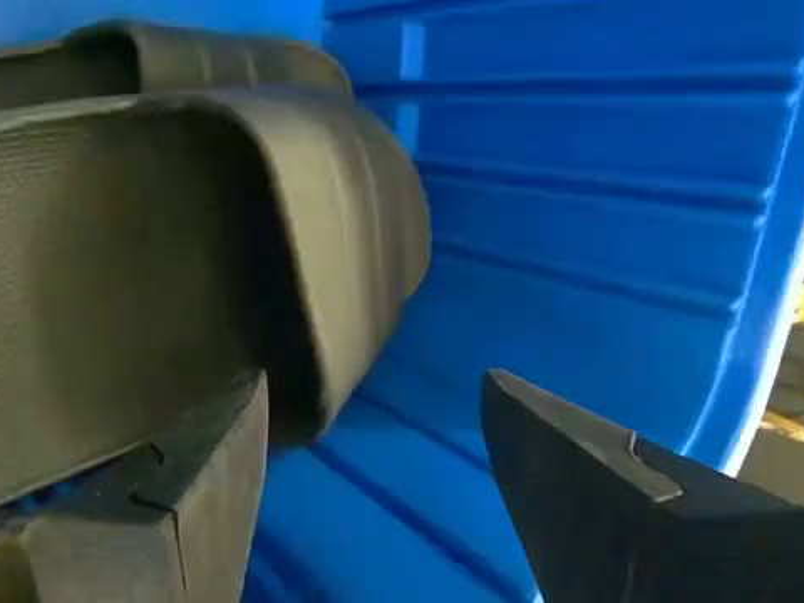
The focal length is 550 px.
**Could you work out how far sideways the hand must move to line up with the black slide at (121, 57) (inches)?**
2.9 inches left.

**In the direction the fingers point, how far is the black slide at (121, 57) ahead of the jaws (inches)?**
3.2 inches.

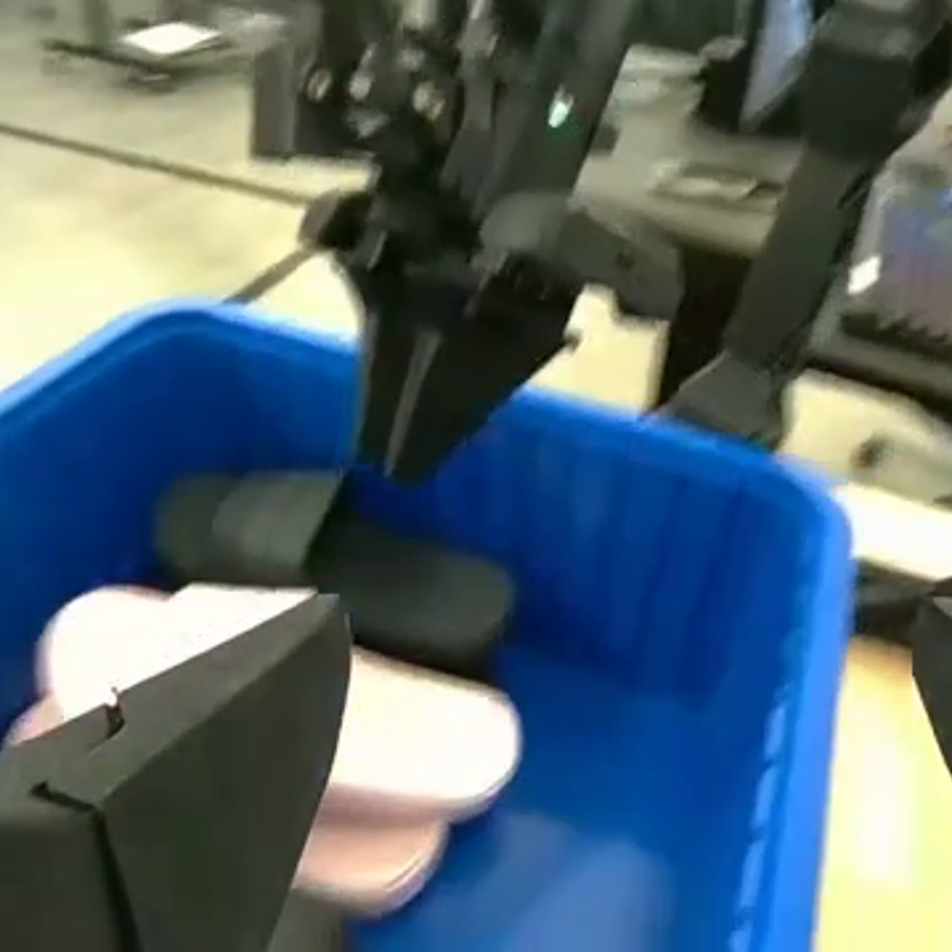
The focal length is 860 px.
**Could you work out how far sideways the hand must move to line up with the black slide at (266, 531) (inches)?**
7.1 inches left.

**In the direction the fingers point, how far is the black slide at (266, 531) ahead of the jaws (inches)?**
14.2 inches.

